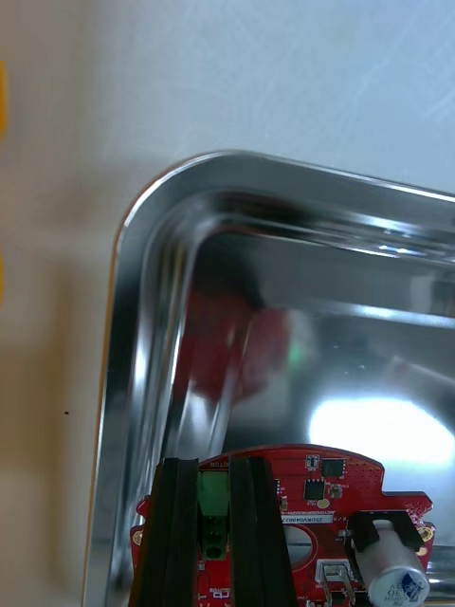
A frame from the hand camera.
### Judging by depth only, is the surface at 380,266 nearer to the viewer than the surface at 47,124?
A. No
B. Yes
A.

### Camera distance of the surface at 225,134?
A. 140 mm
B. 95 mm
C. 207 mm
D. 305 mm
A.

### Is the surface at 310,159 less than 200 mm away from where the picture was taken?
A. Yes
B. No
A.

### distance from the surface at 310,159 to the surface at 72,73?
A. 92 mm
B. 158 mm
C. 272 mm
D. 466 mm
A.

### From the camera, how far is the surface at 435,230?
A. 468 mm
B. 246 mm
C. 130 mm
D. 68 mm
C.

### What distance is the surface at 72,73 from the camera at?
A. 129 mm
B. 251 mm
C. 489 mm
A.

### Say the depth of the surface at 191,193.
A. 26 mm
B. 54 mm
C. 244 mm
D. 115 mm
D.

